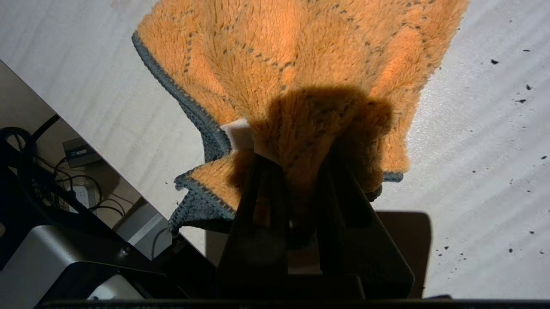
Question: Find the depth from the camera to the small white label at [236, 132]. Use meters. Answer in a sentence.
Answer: The z-distance from the camera to the small white label at [236, 132] is 0.118 m.

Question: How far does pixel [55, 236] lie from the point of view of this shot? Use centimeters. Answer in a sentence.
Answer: The camera sees pixel [55, 236] at a depth of 26.3 cm.

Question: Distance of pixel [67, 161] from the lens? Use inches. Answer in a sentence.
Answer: Pixel [67, 161] is at a depth of 39.3 in.

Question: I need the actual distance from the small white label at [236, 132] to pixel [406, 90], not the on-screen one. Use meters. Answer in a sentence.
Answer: distance from the small white label at [236, 132] to pixel [406, 90] is roughly 0.072 m

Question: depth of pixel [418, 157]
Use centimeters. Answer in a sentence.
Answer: From where the picture was taken, pixel [418, 157] is about 14.1 cm away.

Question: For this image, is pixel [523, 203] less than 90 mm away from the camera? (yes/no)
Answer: no

